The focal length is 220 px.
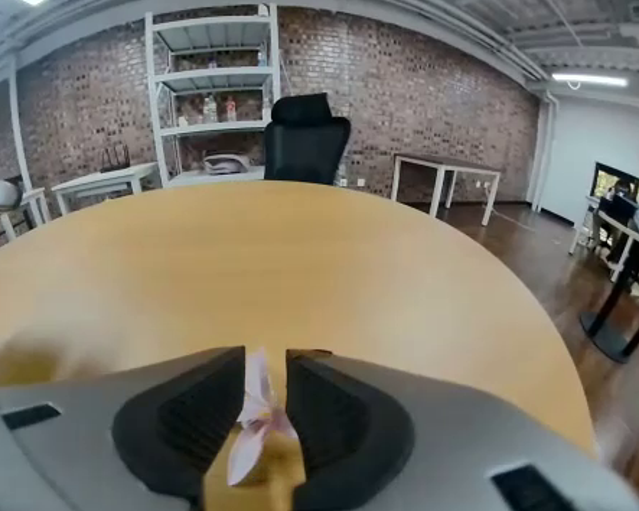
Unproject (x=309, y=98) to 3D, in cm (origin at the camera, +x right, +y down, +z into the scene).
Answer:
(-1.8, -75.6, 92.7)

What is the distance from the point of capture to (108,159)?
4.640 feet

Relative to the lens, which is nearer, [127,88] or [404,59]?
[127,88]

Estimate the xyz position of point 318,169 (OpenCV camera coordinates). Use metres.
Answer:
(0.003, -0.429, 1.060)

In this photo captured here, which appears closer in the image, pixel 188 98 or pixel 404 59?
pixel 188 98

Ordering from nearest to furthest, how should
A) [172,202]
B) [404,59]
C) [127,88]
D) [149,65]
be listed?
[172,202], [149,65], [127,88], [404,59]

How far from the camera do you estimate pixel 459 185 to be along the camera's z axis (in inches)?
115.65

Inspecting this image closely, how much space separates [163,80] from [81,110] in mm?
1302

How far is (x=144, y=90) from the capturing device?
50.37 inches

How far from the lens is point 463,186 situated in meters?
2.973

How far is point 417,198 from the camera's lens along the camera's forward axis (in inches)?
110.32

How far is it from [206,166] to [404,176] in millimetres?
2245

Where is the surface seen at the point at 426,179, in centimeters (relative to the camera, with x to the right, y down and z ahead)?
(140.8, -95.1, 272.2)

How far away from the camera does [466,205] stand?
303.1 cm

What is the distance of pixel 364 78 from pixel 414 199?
1570 mm

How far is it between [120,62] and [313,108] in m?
2.061

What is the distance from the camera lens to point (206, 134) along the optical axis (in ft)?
5.533

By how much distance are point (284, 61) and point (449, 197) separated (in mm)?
2607

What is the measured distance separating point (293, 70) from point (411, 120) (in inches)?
57.19

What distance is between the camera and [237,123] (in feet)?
4.293

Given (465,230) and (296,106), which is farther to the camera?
(465,230)

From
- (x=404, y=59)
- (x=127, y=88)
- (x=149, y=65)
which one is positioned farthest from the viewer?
(x=404, y=59)

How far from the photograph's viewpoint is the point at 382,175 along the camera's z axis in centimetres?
251.0
